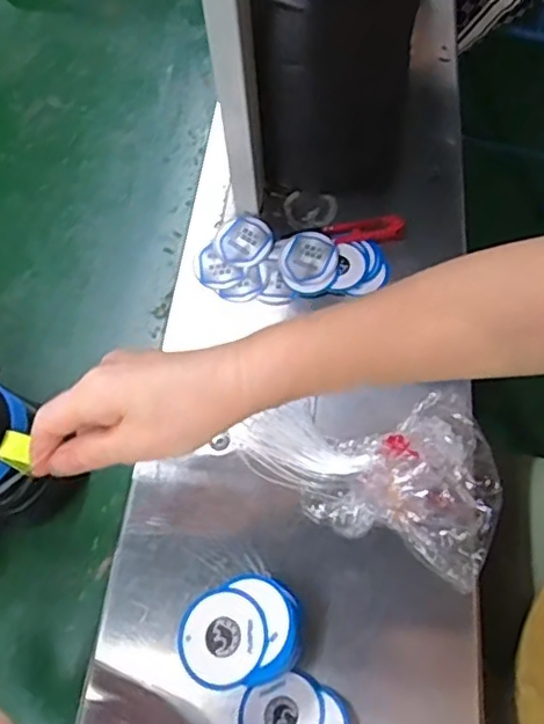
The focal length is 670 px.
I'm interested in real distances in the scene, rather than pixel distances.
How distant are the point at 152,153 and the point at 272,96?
7.16 inches

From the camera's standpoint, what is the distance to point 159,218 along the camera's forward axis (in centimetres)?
60.0

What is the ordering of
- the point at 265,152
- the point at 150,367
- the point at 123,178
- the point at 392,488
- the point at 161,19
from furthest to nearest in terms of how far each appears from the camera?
the point at 161,19 → the point at 123,178 → the point at 265,152 → the point at 392,488 → the point at 150,367

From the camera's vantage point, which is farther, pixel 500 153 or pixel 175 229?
pixel 500 153

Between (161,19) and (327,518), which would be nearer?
(327,518)

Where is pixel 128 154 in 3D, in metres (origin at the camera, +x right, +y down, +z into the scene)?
(-0.141, -0.206, 0.641)

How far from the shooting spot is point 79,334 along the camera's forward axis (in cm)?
56.1

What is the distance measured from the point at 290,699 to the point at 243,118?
14.74 inches

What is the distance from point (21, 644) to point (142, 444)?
0.21 meters

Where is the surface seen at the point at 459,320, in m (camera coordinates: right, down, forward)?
(0.102, -0.024, 0.355)

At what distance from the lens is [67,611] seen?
493 mm

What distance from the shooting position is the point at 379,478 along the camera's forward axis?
46.0 cm

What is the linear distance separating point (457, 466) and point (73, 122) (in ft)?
1.60

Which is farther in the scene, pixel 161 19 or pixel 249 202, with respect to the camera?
pixel 161 19

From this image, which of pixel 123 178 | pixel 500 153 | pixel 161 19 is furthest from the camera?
pixel 500 153

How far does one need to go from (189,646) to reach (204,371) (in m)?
0.16

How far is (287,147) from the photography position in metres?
0.55

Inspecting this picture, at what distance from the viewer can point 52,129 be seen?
0.65m

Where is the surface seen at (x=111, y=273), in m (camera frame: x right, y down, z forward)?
(-0.137, -0.079, 0.577)

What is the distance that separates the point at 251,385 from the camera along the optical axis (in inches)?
13.79

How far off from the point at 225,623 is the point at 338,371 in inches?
6.27

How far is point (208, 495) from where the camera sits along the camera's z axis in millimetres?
482

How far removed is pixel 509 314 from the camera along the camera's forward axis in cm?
34.8
